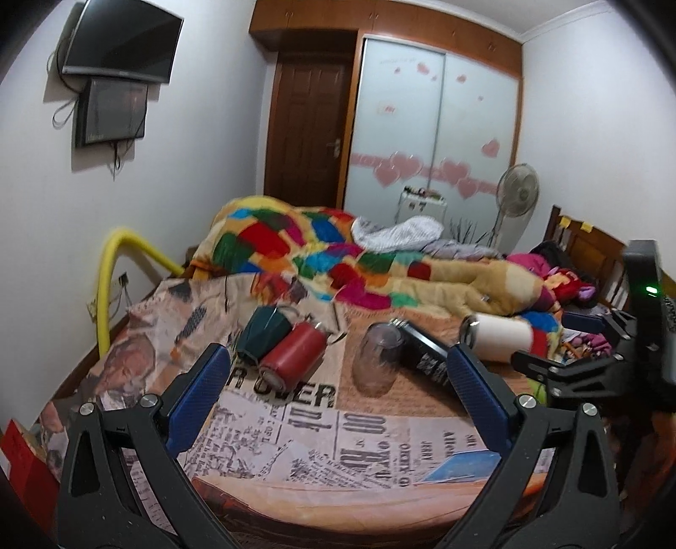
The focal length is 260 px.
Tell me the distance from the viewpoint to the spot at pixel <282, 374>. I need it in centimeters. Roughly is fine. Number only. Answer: 32
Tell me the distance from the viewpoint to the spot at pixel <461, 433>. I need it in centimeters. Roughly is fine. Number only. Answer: 29
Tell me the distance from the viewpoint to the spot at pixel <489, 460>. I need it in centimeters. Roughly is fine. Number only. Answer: 25
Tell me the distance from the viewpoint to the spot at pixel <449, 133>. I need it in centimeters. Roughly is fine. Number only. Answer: 187
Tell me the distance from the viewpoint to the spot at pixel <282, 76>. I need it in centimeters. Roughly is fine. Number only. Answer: 225
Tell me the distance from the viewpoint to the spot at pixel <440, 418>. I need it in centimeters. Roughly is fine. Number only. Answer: 32
